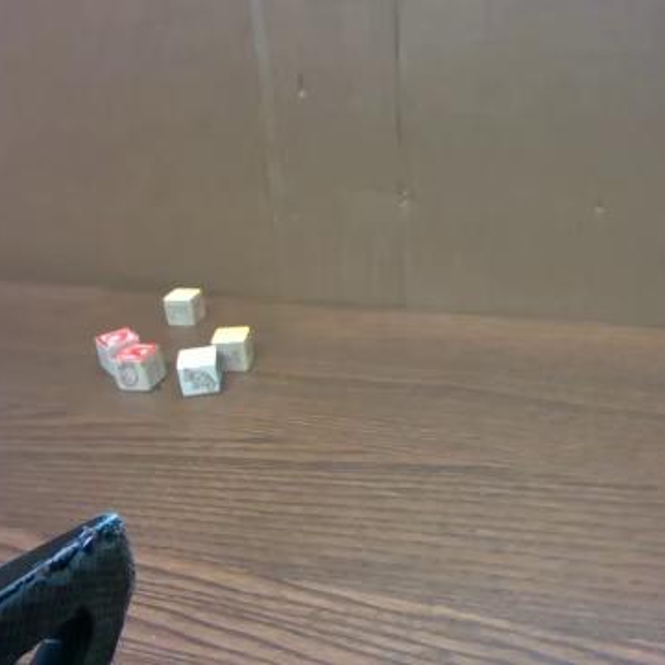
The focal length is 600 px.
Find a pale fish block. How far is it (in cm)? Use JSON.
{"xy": [139, 362], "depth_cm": 49.5}
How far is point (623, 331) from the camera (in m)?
0.591
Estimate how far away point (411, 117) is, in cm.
57.1
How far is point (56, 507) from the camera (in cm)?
37.9
